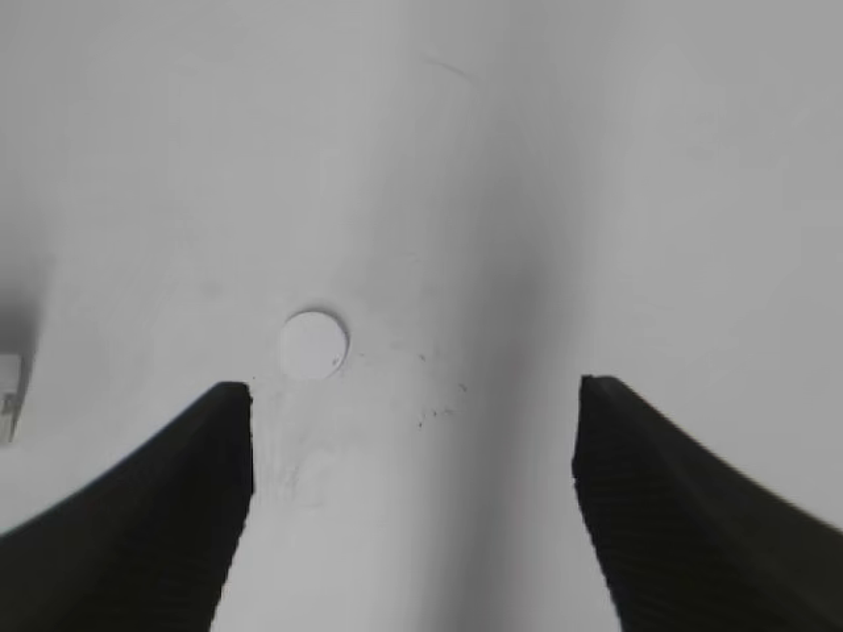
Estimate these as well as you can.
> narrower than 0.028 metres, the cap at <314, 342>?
No
